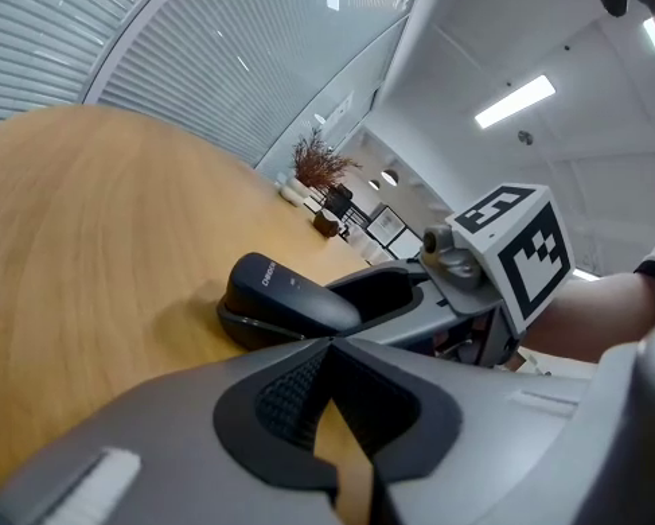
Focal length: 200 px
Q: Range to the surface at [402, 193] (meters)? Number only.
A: 4.126
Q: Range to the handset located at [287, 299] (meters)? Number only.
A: 0.121
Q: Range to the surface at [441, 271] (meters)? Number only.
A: 0.140
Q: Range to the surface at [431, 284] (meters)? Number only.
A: 0.139
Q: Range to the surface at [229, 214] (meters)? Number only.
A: 0.279
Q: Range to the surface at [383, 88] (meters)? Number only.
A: 2.170
